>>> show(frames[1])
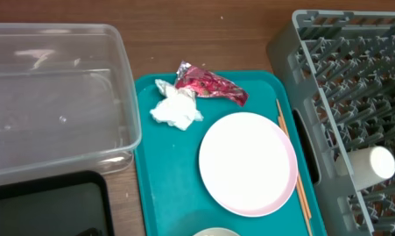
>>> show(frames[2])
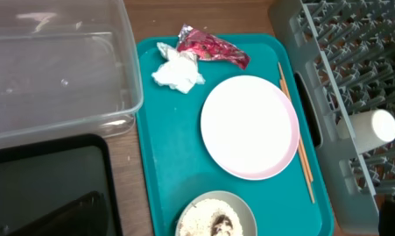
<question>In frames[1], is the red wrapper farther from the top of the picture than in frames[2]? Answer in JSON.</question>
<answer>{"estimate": "yes"}</answer>
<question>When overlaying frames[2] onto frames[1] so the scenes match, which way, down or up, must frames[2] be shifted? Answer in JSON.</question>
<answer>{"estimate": "down"}</answer>
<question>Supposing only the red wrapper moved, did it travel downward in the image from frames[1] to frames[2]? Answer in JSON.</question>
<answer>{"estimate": "no"}</answer>
